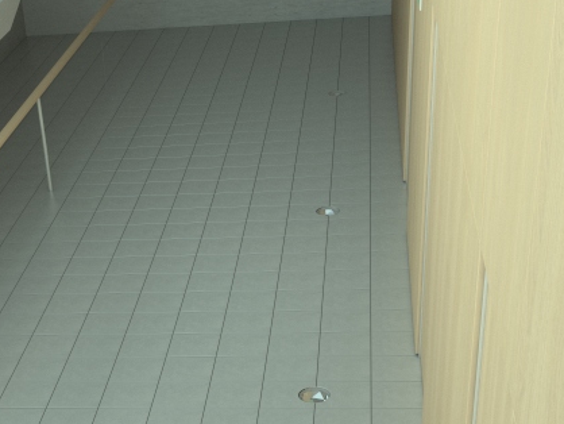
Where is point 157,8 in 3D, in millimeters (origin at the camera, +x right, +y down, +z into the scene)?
(-1631, -2510, 15630)

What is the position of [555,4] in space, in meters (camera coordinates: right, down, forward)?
(0.50, -0.37, 2.40)

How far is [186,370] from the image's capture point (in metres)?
7.15

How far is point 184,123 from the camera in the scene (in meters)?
11.9

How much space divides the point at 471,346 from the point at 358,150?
23.6 feet

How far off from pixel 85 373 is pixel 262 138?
4.59 m

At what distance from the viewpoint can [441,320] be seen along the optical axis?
506 cm

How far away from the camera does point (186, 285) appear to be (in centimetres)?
834

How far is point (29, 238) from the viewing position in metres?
9.31

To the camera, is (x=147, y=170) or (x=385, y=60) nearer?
(x=147, y=170)

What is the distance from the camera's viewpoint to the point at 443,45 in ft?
18.3

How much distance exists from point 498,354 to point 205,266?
5.48m

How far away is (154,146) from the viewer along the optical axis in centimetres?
1129

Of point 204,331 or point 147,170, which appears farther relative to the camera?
point 147,170

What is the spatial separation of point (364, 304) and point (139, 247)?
2015mm

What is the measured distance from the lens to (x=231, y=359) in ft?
23.8

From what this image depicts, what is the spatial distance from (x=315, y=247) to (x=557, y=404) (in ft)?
22.2

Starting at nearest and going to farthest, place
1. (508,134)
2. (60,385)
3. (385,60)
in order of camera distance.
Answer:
(508,134) < (60,385) < (385,60)

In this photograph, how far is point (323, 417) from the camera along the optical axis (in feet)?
21.6

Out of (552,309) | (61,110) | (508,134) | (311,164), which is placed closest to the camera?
(552,309)

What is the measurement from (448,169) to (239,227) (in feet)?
14.6

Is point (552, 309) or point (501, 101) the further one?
point (501, 101)

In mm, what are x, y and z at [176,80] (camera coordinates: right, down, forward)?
(-1195, -1405, 13390)
